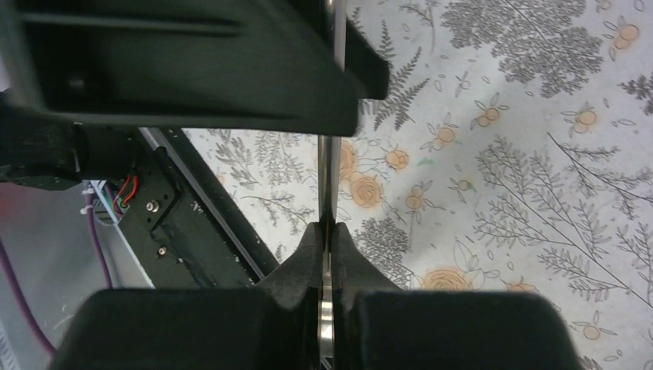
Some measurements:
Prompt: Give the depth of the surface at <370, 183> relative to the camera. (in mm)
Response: 295 millimetres

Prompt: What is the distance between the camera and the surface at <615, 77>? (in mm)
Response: 225 millimetres

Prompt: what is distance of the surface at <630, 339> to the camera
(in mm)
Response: 220 millimetres

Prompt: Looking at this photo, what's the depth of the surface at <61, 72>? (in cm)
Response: 8.3 centimetres

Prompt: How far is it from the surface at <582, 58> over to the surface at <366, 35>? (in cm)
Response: 16.6 centimetres

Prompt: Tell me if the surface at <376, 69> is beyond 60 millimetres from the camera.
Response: yes

